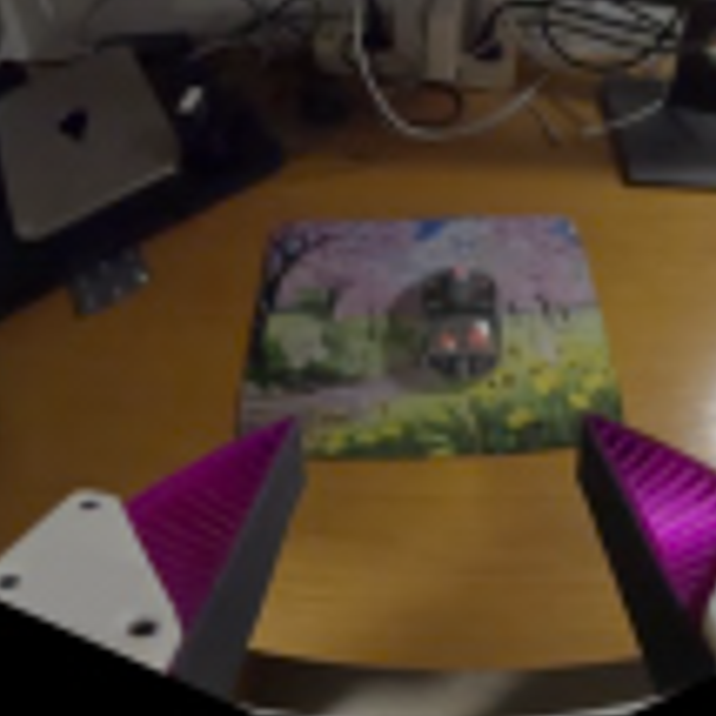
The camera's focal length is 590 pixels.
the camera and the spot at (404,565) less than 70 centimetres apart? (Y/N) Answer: Y
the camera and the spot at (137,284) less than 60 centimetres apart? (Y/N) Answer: Y
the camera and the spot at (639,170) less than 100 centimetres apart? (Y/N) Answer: Y
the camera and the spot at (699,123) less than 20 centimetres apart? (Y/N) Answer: N
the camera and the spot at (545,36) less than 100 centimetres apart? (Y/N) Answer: Y
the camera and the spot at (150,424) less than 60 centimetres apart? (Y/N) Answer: Y
